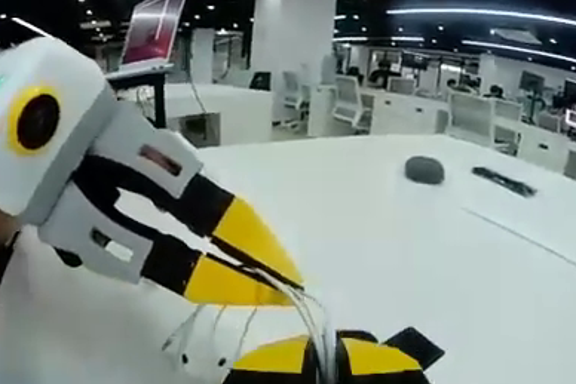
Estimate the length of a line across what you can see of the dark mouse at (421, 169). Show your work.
Actual span ≈ 7.3 cm
Opposite edges: (404, 167), (444, 173)
Span in the image = sqrt((444 - 404)^2 + (173 - 167)^2) = 40 px
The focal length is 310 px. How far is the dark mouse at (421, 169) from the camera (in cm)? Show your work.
Depth = focal length * actual span / span in the image = 310 * 7.3 / 40 = 56.6 cm
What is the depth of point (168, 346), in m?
0.171
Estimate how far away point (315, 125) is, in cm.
365.1
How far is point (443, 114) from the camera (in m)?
2.381
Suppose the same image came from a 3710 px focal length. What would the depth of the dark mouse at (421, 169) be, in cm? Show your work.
Depth = focal length * actual span / span in the image = 3710 * 7.3 / 40 = 677.1 cm
